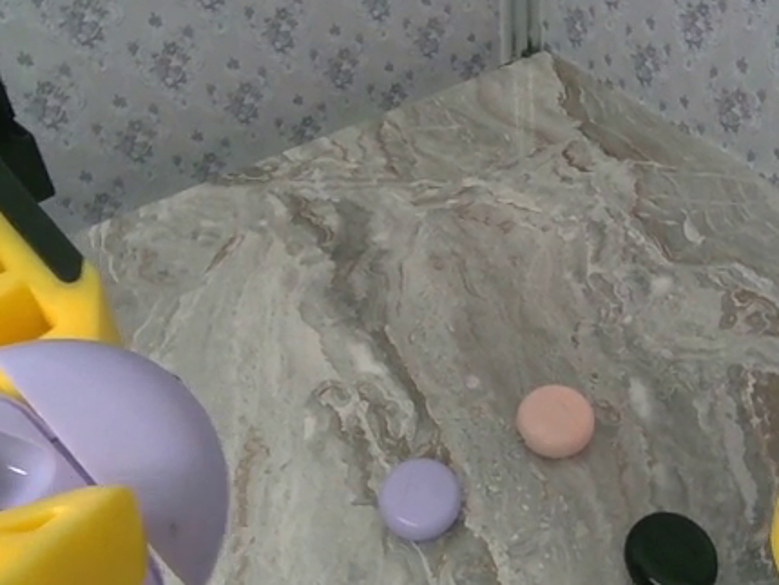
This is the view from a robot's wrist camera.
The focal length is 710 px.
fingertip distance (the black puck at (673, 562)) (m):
0.334
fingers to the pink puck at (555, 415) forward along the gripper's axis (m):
0.289
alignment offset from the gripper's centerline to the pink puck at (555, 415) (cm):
right 6.3 and down 22.4
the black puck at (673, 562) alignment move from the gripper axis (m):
right 0.116 and down 0.245
